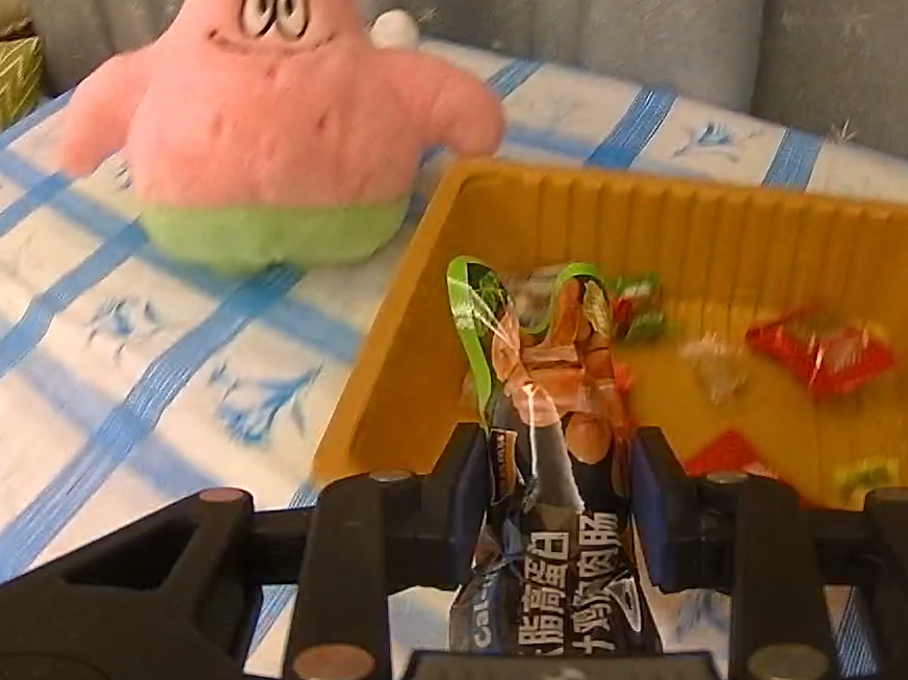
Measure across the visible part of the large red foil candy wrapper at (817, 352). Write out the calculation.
Actual span ≈ 3.5 cm
Edge pixels: (798, 378), (842, 322)
Apparent span = √((842 − 798)² + (378 − 322)²) = 71 px
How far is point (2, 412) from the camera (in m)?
0.34
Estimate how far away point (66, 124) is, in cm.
35.9
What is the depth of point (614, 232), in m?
0.41
